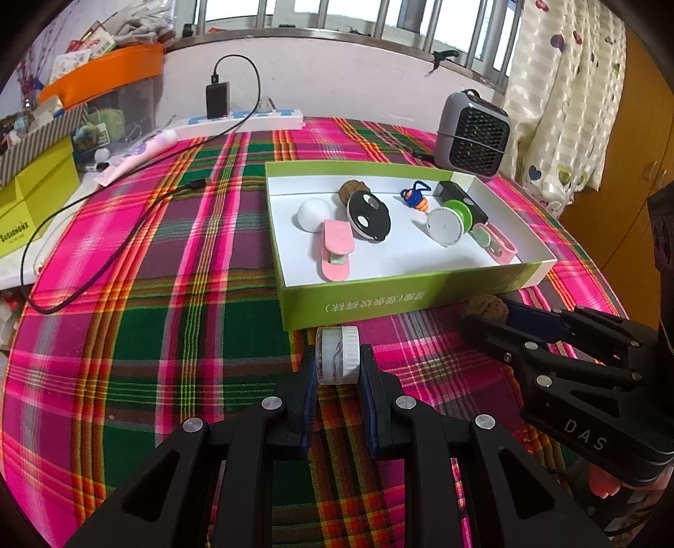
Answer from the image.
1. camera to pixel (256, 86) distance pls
About 44.2 centimetres.
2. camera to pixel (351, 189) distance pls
About 20.6 centimetres.
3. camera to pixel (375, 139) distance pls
About 40.1 centimetres.
